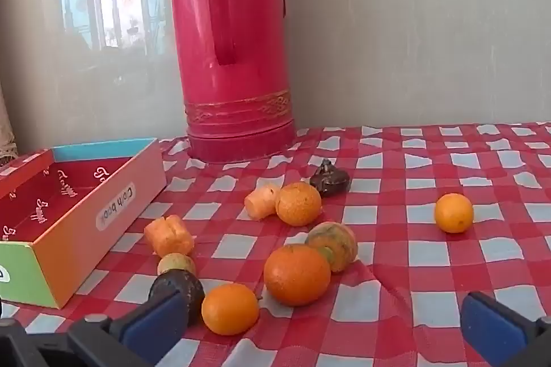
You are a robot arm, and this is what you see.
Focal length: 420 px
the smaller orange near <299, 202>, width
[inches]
1.5 inches.
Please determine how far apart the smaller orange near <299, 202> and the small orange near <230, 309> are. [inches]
5.2 inches.
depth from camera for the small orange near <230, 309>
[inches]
9.1 inches.
